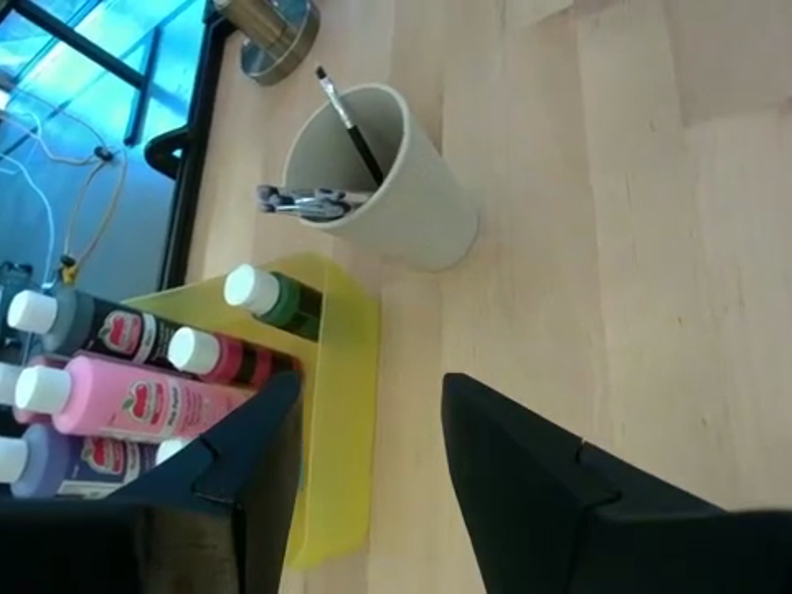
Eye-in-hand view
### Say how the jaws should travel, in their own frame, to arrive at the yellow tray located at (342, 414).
Right by 0.1 centimetres; down by 11.4 centimetres; forward by 17.7 centimetres.

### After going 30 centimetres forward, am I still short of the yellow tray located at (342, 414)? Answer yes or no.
No.

